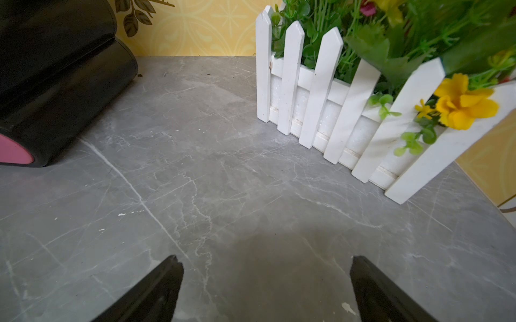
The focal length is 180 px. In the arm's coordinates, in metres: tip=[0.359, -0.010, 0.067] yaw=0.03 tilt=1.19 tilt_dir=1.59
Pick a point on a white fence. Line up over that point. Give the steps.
White fence: pixel (321, 97)
Where the gripper would land: (261, 287)
Offset right in the picture: about 0.055 m
Offset up in the picture: about 0.140 m
Picture right, in the arm's axes = (cos(yaw), sin(yaw)) = (cos(0.03), sin(0.03)) = (1.000, 0.030)
Picture up, in the arm's axes = (-sin(yaw), cos(yaw)) = (-0.030, 1.000)
Move = offset right * picture right + offset up * picture up = 0.055 * (1.000, 0.030) + 0.140 * (-0.030, 1.000) = (0.051, 0.142) m
Goal = tip + move = (0.359, -0.010) + (0.051, 0.142) = (0.410, 0.132) m
Distance to move = sqrt(0.051^2 + 0.142^2) = 0.151 m
Lined up before moving (within 0.02 m)? 0.151 >= 0.02, so no
